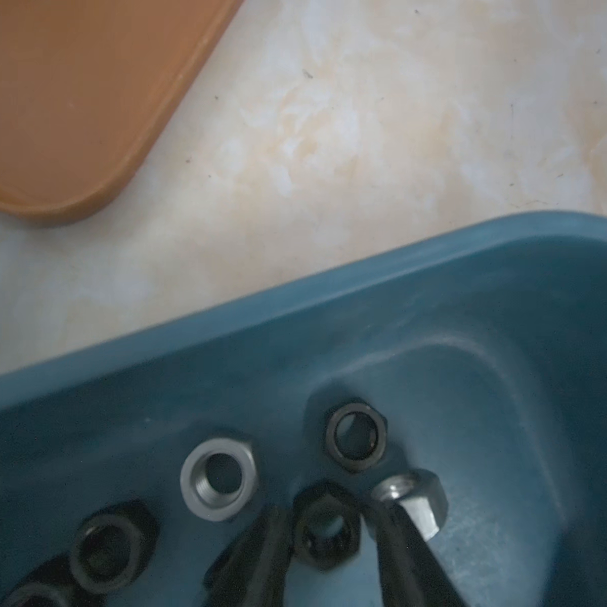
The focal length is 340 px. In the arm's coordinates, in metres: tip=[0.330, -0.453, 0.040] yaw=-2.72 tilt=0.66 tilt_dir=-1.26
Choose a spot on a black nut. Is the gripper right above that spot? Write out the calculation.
Black nut: pixel (326, 527)
Going straight down, the gripper lands at: (318, 502)
Offset right in the image: about 0.003 m
Offset up in the image: about -0.008 m
Image right, in the arm's axes = (cos(yaw), sin(yaw)) = (cos(-2.72), sin(-2.72)) = (-0.912, -0.409)
Image up, in the arm's axes = (-sin(yaw), cos(yaw)) = (0.409, -0.912)
Move = offset right * image right + offset up * image up = 0.003 * (-0.912, -0.409) + (-0.008) * (0.409, -0.912) = (-0.006, 0.006) m
Goal = tip + move = (0.330, -0.453) + (-0.006, 0.006) = (0.324, -0.447) m
Length of the move = sqrt((-0.006)^2 + 0.006^2) = 0.008 m
Lined up (within 0.02 m)? 0.008 < 0.02, so yes
